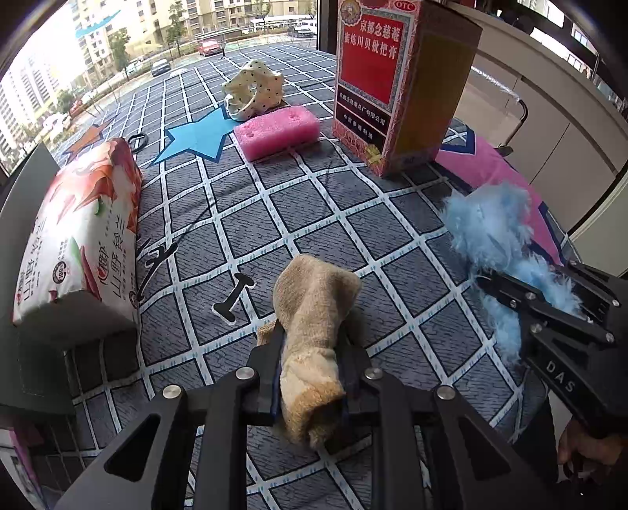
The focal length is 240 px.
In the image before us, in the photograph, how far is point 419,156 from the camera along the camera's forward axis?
17.7cm

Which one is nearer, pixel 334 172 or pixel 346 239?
pixel 346 239

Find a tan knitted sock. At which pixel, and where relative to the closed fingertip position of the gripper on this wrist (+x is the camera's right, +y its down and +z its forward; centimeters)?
(314, 326), offset (0.2, -1.3, -4.2)

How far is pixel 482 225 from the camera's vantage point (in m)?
0.121

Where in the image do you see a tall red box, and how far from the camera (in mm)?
(392,79), 110 mm

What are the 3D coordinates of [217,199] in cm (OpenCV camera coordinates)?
(-7.1, -5.3, 17.3)

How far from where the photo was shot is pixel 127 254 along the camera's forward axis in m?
0.132

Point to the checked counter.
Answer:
(243,204)

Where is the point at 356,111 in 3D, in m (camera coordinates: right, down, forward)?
(0.037, -0.124, 0.159)

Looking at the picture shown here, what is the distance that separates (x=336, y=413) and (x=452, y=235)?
0.473 ft

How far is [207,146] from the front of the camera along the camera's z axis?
205mm

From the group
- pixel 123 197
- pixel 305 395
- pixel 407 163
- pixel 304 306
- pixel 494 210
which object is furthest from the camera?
pixel 407 163

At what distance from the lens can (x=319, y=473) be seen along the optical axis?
0.299 feet

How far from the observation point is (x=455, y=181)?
184mm

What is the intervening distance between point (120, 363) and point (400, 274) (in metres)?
0.191

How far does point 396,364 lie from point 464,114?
0.834 m

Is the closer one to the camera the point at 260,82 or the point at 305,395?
the point at 305,395

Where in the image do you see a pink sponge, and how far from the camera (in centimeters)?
(276,133), 17.9 centimeters

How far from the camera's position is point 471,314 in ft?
0.422

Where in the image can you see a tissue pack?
(78, 235)

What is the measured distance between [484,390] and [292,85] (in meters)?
0.395

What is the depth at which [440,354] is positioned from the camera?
119 mm
